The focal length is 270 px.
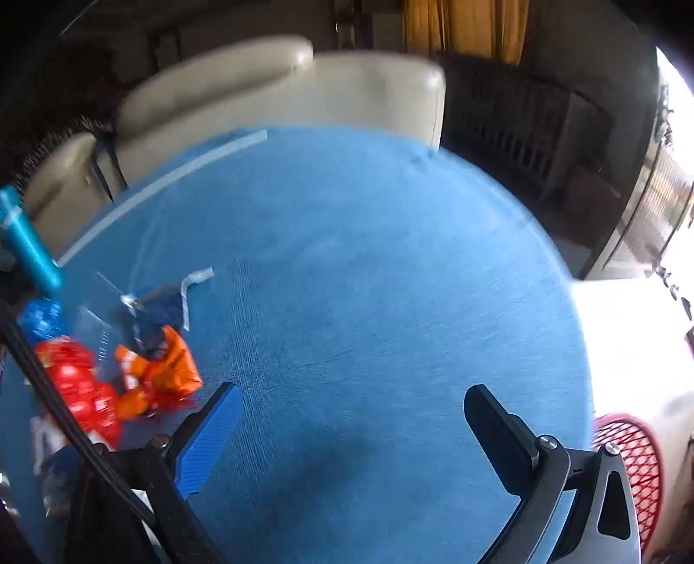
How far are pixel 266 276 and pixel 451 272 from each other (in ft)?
0.488

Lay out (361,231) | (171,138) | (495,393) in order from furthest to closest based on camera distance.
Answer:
(171,138), (361,231), (495,393)

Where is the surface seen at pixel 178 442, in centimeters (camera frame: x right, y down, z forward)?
(-5.5, 4.4, 6.4)

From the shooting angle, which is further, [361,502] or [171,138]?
[171,138]

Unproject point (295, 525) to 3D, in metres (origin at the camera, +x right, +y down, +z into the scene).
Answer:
(-0.026, 0.103, 0.091)

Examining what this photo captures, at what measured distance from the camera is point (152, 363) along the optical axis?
13.2 centimetres

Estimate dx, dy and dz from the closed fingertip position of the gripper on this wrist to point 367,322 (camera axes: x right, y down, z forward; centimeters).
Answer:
(0.9, -2.6, 4.3)

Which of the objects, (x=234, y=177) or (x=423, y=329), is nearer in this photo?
(x=423, y=329)

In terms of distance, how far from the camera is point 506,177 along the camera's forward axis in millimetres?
1441

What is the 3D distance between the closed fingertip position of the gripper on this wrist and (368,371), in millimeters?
21

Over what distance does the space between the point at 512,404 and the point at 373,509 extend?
0.096 metres

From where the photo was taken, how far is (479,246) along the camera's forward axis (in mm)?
228

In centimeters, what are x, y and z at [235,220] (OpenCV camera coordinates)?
(-13.2, -9.7, 27.2)

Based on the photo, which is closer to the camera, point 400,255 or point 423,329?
point 423,329

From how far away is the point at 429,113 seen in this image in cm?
60.3

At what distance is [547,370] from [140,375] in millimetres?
266

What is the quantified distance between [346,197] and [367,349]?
20.7 cm

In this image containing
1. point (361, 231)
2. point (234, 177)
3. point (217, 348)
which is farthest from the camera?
point (234, 177)

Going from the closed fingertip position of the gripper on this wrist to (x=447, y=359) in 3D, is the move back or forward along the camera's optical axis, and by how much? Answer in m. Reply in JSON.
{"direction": "forward", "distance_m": 0.022}

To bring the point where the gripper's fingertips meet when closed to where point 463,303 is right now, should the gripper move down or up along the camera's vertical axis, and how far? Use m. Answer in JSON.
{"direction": "up", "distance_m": 0.038}

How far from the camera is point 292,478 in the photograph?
4.24 inches

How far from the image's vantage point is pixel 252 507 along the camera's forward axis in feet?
0.314

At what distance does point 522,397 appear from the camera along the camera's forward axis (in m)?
0.129

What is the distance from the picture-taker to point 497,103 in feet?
3.962

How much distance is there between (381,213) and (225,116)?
21.52 inches

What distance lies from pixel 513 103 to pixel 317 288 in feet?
6.237

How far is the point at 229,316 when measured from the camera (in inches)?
6.99
